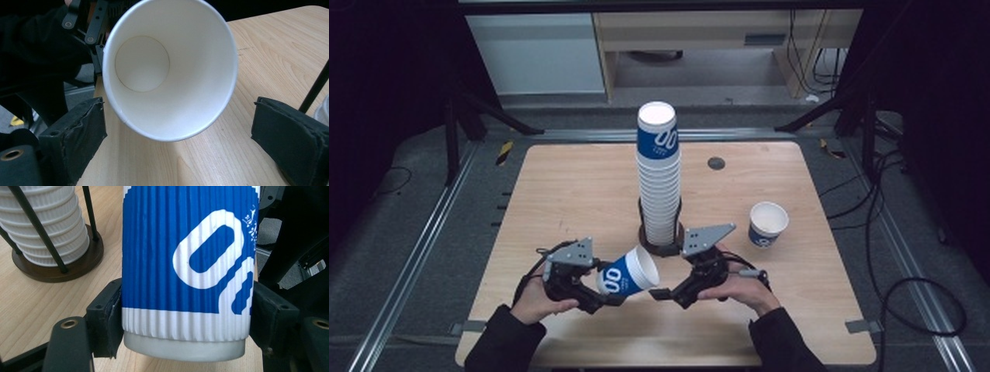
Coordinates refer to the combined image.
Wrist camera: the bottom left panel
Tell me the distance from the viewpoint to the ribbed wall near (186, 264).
~5.8cm.
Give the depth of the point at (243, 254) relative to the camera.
~6.0cm.
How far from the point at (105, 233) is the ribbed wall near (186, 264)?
~24.2cm.
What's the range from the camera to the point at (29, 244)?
~17.5cm.
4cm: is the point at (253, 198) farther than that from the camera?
Yes.
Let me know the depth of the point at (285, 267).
~42.2cm.
